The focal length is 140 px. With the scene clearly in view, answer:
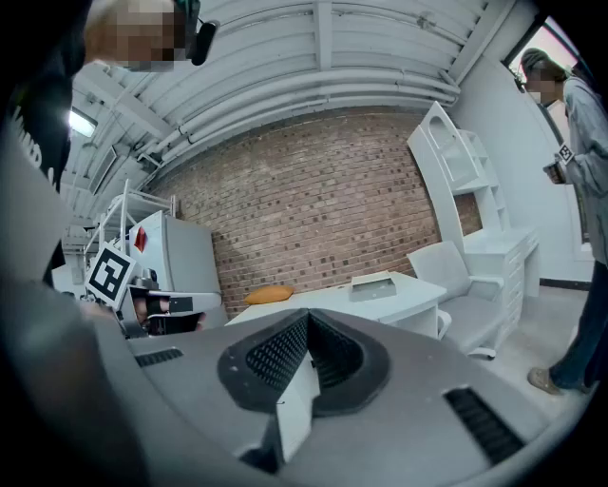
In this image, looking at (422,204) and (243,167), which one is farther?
(243,167)

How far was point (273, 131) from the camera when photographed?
4.319ft

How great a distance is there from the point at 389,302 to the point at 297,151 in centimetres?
143.5

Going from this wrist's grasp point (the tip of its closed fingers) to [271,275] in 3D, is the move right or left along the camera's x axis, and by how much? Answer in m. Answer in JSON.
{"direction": "left", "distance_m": 0.302}

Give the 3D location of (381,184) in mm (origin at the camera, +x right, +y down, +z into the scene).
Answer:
(687, -528, 1170)

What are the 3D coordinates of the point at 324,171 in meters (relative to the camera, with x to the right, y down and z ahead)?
(0.168, -0.643, 1.229)

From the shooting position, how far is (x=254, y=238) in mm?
1267

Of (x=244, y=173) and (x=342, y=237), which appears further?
(x=244, y=173)

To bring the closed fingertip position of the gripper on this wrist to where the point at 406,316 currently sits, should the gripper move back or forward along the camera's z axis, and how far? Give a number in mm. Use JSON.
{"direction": "forward", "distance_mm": 414}

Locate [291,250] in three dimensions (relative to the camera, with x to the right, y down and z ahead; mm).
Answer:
(-128, 75, 1224)

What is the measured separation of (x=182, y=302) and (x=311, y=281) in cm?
110.7

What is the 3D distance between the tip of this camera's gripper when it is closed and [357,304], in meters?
0.721

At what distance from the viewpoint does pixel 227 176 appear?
1.341 meters

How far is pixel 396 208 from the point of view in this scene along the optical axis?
3.757 ft

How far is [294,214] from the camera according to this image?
123.6 cm

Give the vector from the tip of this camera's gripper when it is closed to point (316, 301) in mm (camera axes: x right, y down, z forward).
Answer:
(79, 346, 817)

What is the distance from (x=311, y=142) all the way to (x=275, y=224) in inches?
35.15

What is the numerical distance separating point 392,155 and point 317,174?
2.605 feet

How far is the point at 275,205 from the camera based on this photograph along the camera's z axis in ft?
4.134

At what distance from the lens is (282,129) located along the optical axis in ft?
4.281

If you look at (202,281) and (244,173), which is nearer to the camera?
(202,281)

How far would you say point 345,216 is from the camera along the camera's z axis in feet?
3.906

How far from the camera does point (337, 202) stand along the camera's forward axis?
120.3 centimetres

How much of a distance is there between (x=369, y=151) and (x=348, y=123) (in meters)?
0.419

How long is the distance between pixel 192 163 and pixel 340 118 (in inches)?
74.04
